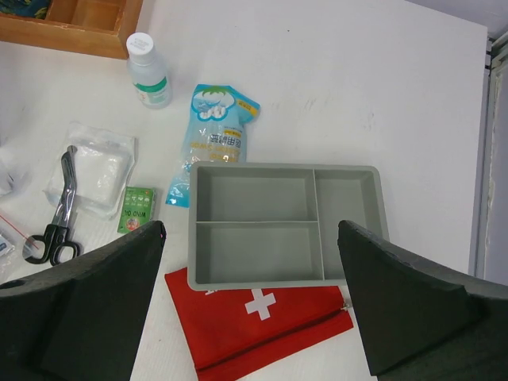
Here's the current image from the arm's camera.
which direction does the red first-aid pouch need to be dragged to reach the white bottle, right or left?
Left.
camera frame: the location of the red first-aid pouch located at column 239, row 331 relative to the blue packet located at column 216, row 136, as left/right, up/down, forward/back distances?
Right by 32 mm, down by 229 mm and back by 49 mm.
fingertips short of the white bottle after moving the gripper 100 mm forward? True or false?
True.
As seen in the frame, should the red first-aid pouch be carried up or down to reach the white bottle?
Up.
